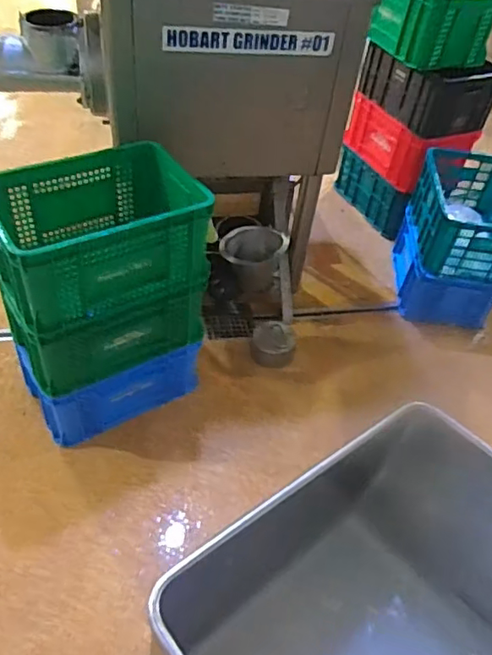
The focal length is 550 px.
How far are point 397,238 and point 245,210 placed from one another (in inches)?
26.36

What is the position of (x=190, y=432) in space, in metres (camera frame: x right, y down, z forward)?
(-0.172, 0.326, 1.716)

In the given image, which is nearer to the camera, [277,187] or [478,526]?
[478,526]

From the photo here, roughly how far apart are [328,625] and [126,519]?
2.073ft

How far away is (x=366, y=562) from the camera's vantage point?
4.094 feet

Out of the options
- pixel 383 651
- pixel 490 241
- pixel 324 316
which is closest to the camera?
pixel 383 651

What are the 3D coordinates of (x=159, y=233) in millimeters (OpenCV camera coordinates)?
(-213, -230, 1362)

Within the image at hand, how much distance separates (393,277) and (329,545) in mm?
1409

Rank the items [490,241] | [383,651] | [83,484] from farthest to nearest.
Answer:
[490,241], [83,484], [383,651]

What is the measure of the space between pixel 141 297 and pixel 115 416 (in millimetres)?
447

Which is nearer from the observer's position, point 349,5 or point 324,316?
point 349,5

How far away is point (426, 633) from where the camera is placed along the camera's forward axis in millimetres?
1165

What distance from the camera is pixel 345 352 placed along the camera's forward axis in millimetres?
2180

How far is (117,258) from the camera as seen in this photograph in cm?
133.6

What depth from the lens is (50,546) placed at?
1525mm

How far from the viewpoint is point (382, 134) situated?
2.423 metres

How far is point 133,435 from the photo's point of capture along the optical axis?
1.714 meters

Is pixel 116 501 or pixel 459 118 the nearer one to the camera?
pixel 116 501

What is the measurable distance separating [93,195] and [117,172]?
0.307 ft

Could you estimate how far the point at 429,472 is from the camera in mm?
1186

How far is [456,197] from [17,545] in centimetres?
212.6

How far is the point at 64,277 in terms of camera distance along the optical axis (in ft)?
4.177

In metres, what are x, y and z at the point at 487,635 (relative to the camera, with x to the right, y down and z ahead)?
(0.498, 0.636, 1.140)
